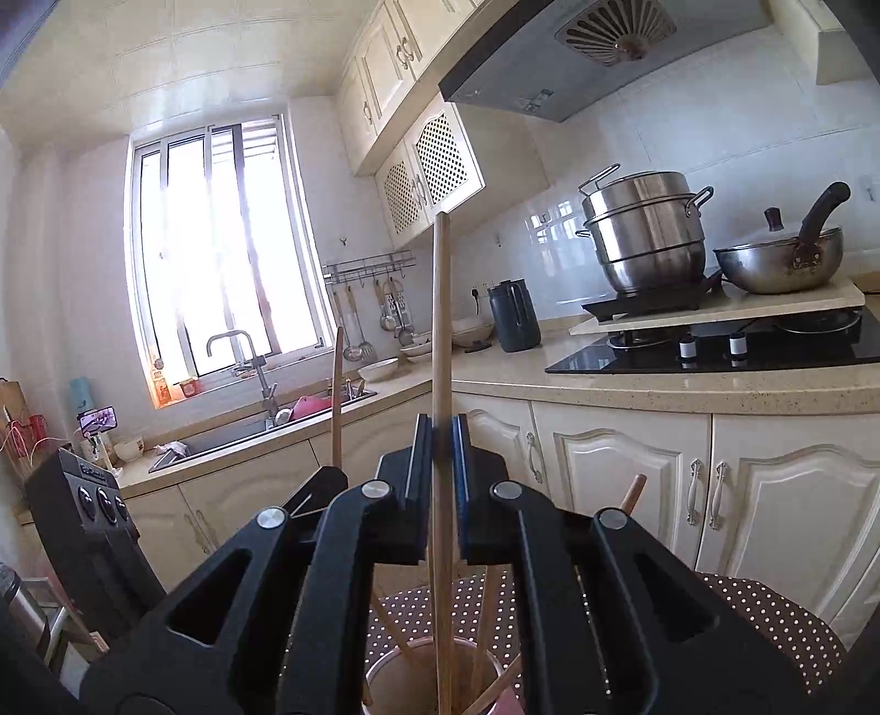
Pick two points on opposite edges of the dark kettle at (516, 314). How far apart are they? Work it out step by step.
True size ≈ 13.5 cm
Endpoints: (495, 321), (534, 309)
Apparent size = sqrt((534 - 495)^2 + (321 - 309)^2) = 41 px
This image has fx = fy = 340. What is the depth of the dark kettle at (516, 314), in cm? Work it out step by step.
Depth = focal length * true size / apparent size = 340 * 13.5 / 41 = 112.0 cm
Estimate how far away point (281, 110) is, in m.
1.414
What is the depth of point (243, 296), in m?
1.375
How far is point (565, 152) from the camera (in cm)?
102.4
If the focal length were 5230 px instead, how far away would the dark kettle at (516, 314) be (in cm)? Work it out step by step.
Depth = focal length * true size / apparent size = 5230 * 13.5 / 41 = 1722.1 cm
